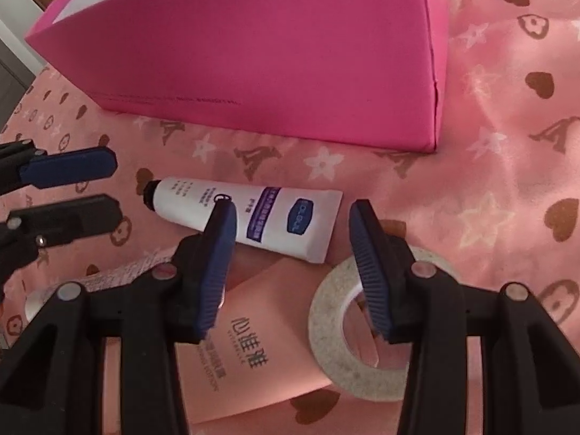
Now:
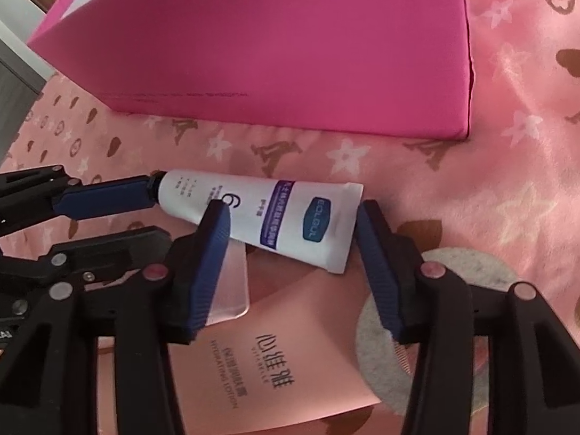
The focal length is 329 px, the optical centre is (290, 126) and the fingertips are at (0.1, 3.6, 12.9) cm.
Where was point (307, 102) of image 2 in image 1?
[289, 111]
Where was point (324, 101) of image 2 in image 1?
[305, 112]
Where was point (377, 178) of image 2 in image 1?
[350, 184]
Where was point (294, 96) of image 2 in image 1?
[276, 107]
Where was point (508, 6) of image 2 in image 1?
[483, 29]
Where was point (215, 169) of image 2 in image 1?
[200, 169]
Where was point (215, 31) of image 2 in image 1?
[207, 45]
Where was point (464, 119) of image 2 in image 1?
[431, 133]
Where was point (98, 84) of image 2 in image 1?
[91, 84]
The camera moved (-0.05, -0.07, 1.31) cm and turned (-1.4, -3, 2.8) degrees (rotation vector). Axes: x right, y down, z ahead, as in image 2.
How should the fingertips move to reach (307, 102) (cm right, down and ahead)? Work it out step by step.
Match in image 1: (289, 111)
Lens distortion: small
Corrected for the turn = (289, 111) rotated by (1.4, 3, -2.8) degrees = (305, 103)
Disparity in x = 305 - 307 = -2 px, too small to triangulate
Estimated depth ~ 13.8 cm
Right of the camera = (x - centre x) * depth / focal length = (307 - 290) * 13.8 / 329 = 0.7 cm
Down from the camera = (y - centre y) * depth / focal length = (102 - 126) * 13.8 / 329 = -1.0 cm
From the fingertips = (right, down, depth) - fingertips = (0.7, -1.0, 13.8) - (0.1, 3.6, 12.9) = (0.6, -4.6, 0.9) cm
Between the fingers? no
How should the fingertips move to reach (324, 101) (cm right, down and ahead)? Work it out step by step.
Match in image 1: (305, 112)
Lens distortion: small
Corrected for the turn = (305, 112) rotated by (1.4, 3, -2.8) degrees = (321, 103)
Disparity in x = 321 - 324 = -3 px, too small to triangulate
Estimated depth ~ 13.3 cm
Right of the camera = (x - centre x) * depth / focal length = (324 - 290) * 13.3 / 329 = 1.4 cm
Down from the camera = (y - centre y) * depth / focal length = (101 - 126) * 13.3 / 329 = -1.0 cm
From the fingertips = (right, down, depth) - fingertips = (1.4, -1.0, 13.3) - (0.1, 3.6, 12.9) = (1.3, -4.6, 0.4) cm
Between the fingers? no
